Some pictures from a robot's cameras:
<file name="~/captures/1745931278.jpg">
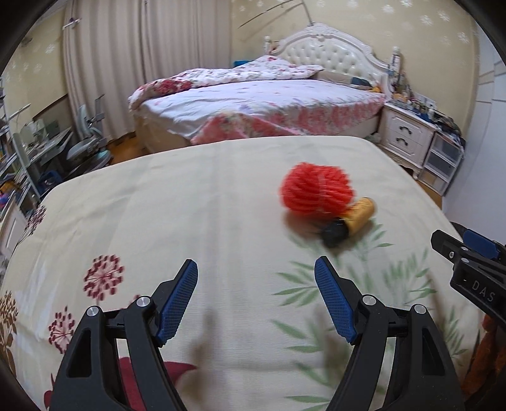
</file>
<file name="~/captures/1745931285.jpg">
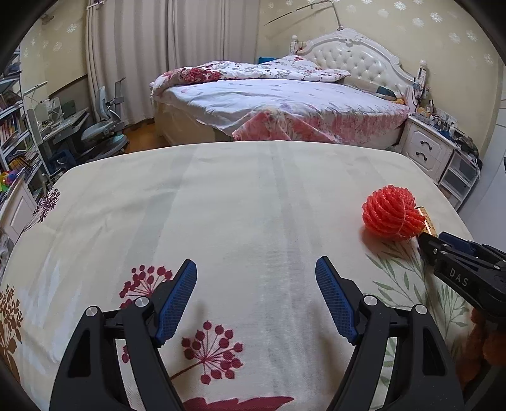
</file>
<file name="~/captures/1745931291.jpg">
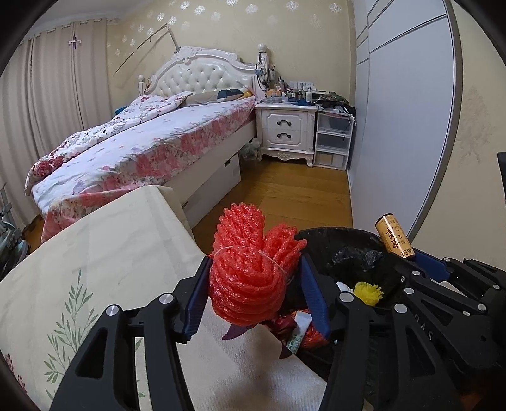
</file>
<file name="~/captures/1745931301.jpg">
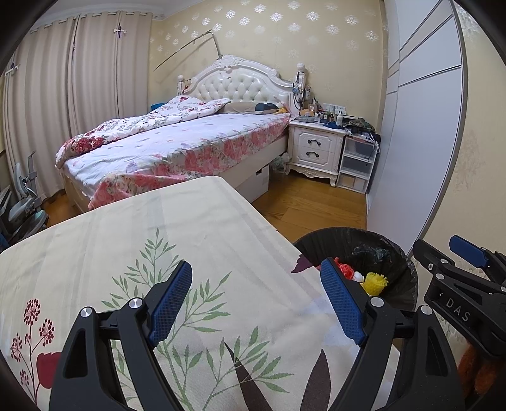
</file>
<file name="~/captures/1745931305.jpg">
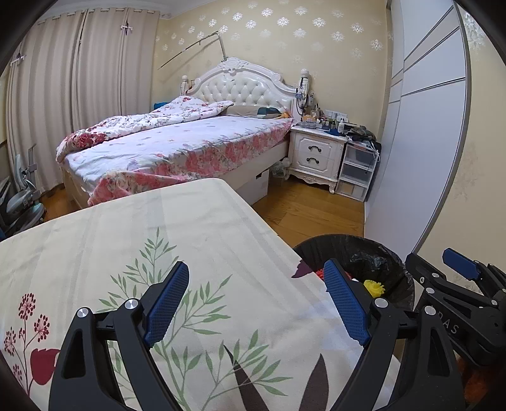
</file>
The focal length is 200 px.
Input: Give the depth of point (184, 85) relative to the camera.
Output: 93.0 inches.
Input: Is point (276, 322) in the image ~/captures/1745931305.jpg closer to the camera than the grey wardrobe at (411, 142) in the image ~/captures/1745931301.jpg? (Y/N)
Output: Y.
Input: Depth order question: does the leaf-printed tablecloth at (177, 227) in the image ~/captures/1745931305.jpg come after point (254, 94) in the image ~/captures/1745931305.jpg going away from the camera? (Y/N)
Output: N.
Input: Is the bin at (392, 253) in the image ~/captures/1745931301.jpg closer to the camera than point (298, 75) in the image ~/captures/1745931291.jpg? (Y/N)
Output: Y.
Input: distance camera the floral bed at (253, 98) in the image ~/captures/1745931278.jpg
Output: 25.1 inches.
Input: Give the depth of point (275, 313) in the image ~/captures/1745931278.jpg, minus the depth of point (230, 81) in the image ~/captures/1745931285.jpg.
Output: -31.0 inches.
